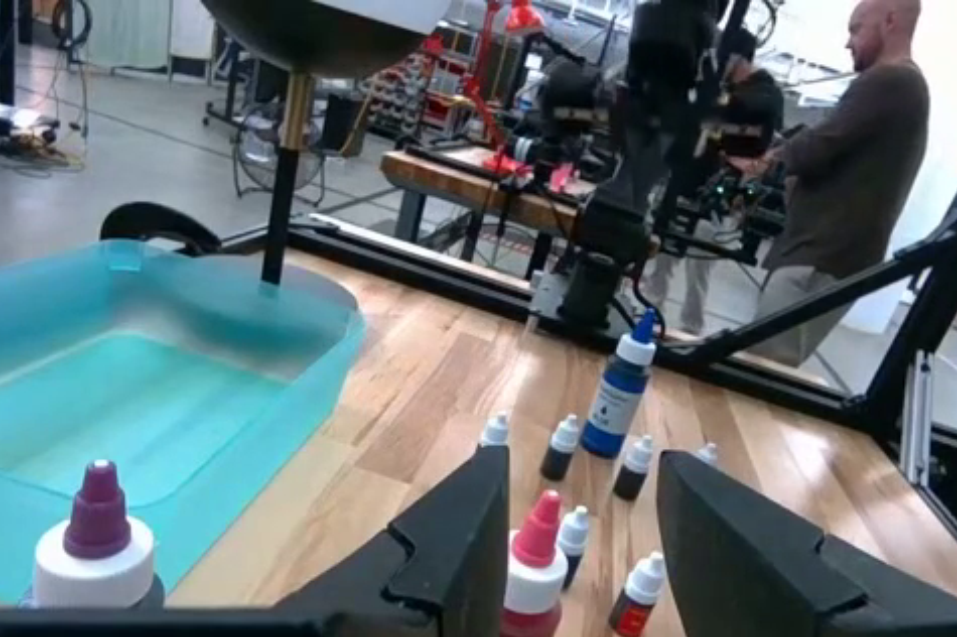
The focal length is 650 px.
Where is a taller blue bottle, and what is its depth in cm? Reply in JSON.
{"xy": [627, 394], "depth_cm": 50.1}
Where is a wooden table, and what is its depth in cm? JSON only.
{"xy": [434, 384], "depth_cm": 56.2}
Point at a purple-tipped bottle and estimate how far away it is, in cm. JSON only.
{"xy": [95, 549], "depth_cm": 17.1}
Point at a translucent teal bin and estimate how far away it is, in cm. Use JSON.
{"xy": [131, 394], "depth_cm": 41.9}
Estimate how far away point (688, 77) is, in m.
0.505
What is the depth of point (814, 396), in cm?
79.2
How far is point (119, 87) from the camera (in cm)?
484.1
